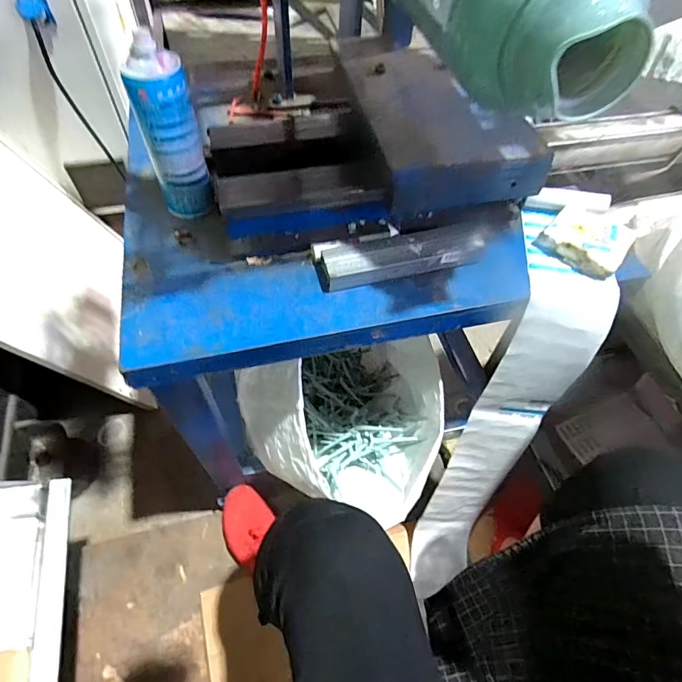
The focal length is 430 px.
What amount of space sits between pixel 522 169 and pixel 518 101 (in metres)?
0.18

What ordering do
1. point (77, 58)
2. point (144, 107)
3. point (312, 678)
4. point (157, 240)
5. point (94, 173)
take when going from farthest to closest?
point (94, 173) → point (77, 58) → point (157, 240) → point (144, 107) → point (312, 678)

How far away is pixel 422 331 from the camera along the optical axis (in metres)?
0.53

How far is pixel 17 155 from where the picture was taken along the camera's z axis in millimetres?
1086

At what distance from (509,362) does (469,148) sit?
0.889ft

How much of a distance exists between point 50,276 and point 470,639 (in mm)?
1084

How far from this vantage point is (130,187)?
61.7 centimetres

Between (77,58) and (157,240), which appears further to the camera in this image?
(77,58)

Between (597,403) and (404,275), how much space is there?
935 millimetres

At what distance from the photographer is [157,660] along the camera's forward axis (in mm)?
746

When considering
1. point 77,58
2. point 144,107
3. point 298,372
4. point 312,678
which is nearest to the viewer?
point 312,678

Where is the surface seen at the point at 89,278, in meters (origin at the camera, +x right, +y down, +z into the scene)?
(-0.632, -0.158, 1.092)

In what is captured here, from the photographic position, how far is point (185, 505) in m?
1.04

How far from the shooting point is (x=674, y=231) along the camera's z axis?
0.60 meters

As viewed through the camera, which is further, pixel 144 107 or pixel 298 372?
pixel 298 372

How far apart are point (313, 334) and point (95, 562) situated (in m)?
0.69

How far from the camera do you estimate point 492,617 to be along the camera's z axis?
569mm

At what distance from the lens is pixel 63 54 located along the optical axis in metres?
0.95

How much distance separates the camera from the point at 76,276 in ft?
3.48

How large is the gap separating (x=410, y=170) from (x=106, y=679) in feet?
3.02

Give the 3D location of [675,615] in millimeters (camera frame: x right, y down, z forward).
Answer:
(294, 241, 382)

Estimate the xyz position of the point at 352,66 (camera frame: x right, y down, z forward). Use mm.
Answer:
(16, -383, 606)

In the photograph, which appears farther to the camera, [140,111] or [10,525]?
[10,525]
